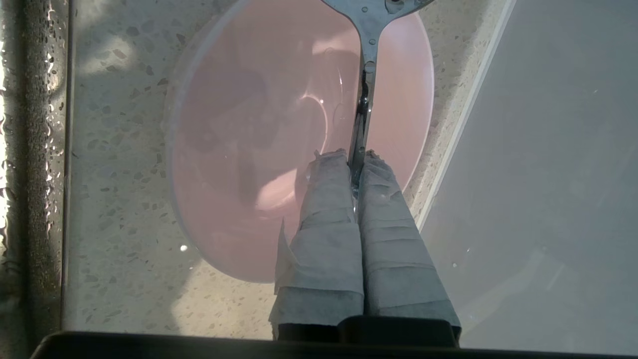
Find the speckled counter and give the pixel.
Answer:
(115, 170)

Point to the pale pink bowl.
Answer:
(259, 149)

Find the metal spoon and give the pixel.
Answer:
(365, 85)

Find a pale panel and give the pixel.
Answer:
(548, 175)

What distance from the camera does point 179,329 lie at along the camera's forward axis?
0.584 ft
